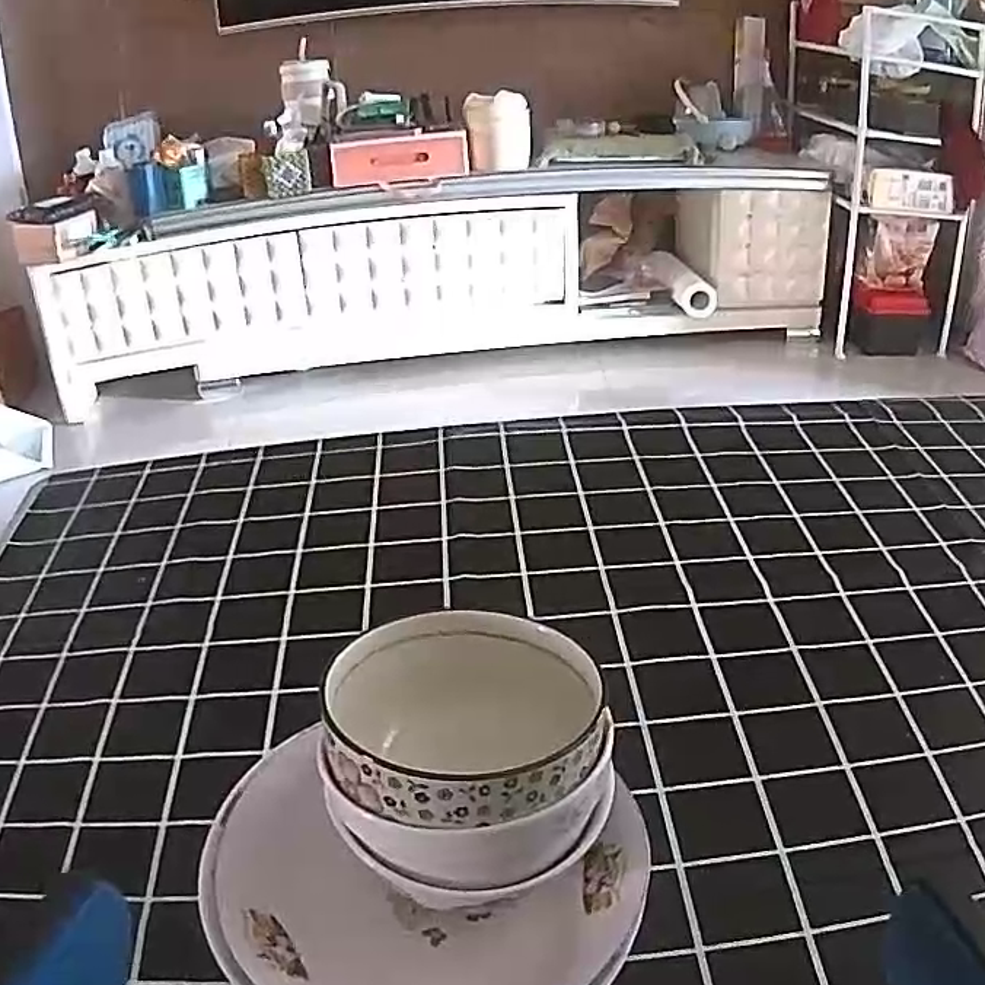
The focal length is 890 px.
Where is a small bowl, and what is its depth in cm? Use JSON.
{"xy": [453, 719], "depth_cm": 32.8}
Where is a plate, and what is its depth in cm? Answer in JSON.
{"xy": [381, 975], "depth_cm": 33.5}
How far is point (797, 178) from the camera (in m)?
1.716
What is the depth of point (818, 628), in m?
0.527
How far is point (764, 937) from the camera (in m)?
0.365
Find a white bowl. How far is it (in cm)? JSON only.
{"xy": [509, 850], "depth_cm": 30.2}
